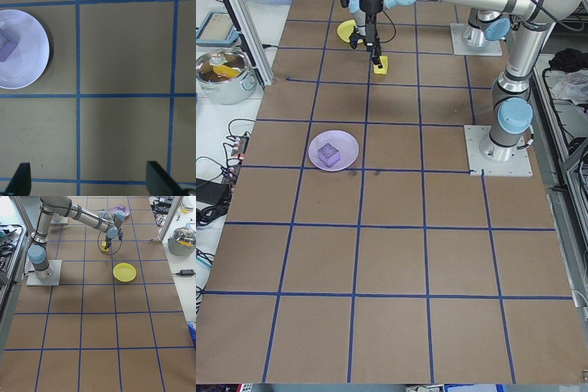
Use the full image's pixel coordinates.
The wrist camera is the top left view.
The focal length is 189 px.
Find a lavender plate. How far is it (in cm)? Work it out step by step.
Position in the image: (30, 61)
Endpoints: (11, 9), (11, 88)
Size in pixels = 88 - 9 = 79 px
Actual size ≈ 19.9 cm
Depth = focal length · actual size / size in pixels = 189 · 19.9 / 79 = 47.6 cm
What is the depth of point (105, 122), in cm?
50.3
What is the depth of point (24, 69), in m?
0.505
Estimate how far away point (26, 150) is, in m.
0.527
